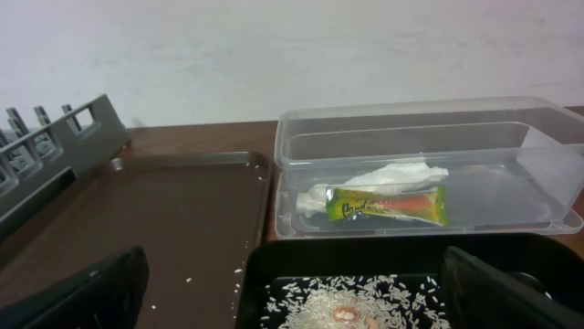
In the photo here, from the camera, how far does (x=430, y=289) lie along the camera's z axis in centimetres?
26.3

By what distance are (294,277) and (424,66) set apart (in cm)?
46.5

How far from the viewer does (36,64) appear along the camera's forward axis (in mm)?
590

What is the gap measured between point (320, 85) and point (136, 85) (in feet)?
1.226

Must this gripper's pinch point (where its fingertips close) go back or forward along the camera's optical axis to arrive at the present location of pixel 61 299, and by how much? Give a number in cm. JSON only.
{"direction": "back", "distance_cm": 3.2}

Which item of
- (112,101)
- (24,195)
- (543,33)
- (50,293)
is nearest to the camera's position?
(50,293)

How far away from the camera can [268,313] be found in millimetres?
257

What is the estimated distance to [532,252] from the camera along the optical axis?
259 millimetres

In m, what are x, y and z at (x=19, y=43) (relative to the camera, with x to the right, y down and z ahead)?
(-0.524, -0.232, 0.571)

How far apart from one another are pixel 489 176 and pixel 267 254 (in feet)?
0.887

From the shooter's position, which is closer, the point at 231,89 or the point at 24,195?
the point at 24,195

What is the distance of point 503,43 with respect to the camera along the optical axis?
52.4 cm

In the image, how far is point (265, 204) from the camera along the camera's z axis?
1.232 feet

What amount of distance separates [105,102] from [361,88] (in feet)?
1.571

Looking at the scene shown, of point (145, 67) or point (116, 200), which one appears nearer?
point (116, 200)

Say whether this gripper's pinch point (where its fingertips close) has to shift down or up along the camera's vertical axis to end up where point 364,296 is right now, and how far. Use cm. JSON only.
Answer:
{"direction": "down", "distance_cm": 8.3}

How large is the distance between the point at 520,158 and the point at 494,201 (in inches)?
2.17

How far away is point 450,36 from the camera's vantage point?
523 mm

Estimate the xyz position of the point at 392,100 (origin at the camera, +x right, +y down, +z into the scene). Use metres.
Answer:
(0.205, -0.123, 0.587)

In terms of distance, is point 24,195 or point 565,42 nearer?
point 24,195

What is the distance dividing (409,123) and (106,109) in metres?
0.511

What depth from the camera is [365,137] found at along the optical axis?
1.292 feet

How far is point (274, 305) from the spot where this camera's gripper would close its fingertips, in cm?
19.1

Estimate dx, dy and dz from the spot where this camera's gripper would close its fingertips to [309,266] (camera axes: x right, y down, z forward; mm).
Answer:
(20, 64, 189)

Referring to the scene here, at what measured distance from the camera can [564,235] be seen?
30.3cm

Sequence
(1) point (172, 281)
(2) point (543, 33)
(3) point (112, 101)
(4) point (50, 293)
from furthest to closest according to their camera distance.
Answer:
(3) point (112, 101), (2) point (543, 33), (1) point (172, 281), (4) point (50, 293)

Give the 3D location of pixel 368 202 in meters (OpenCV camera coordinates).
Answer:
(0.088, 0.044, 0.329)
